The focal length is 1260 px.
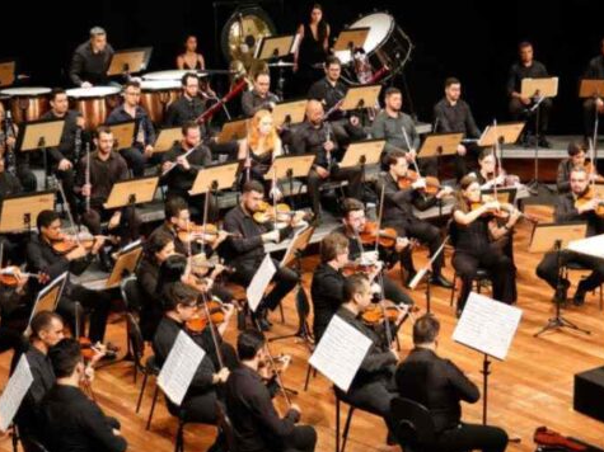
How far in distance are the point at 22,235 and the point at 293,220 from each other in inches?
88.4

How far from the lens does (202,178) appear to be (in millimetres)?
10256

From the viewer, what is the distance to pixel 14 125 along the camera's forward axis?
40.4ft

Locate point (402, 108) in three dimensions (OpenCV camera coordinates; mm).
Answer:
(1303, -1525, 16226)

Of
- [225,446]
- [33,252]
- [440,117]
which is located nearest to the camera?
[225,446]

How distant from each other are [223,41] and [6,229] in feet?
19.7

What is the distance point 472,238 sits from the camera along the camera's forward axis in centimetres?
1032

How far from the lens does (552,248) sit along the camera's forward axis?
382 inches

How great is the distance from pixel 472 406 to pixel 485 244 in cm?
224

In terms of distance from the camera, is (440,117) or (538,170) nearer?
(440,117)

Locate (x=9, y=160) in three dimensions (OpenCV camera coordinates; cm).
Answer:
(-275, -62, 1188)

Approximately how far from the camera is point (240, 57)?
49.1ft

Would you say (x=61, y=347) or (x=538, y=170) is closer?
(x=61, y=347)

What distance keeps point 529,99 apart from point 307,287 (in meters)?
3.64

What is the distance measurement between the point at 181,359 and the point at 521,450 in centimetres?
236

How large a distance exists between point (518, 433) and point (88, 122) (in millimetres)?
6366

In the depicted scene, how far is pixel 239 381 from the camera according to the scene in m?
6.45

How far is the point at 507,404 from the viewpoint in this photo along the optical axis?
8370mm

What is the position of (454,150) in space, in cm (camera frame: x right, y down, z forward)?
(148, -73, 1213)

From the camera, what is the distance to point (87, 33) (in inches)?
563

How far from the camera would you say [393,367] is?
7.64m

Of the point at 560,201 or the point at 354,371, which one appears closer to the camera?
the point at 354,371

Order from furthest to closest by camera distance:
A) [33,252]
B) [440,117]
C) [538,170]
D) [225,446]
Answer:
[538,170]
[440,117]
[33,252]
[225,446]
